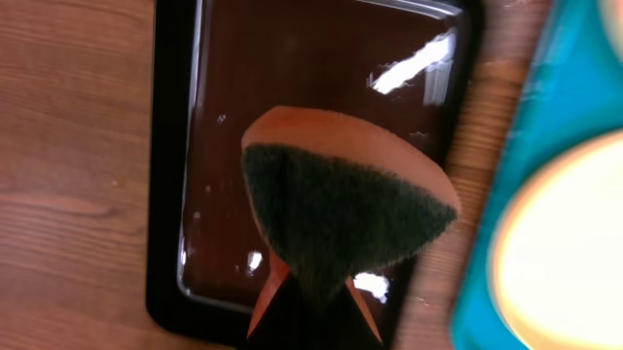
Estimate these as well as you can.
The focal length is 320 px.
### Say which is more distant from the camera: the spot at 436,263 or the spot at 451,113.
The spot at 436,263.

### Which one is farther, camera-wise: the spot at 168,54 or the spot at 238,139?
The spot at 238,139 is further.

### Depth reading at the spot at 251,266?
Roughly 259 millimeters.

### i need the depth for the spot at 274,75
It's 218 millimeters away.

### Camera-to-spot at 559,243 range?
Approximately 222 millimeters.

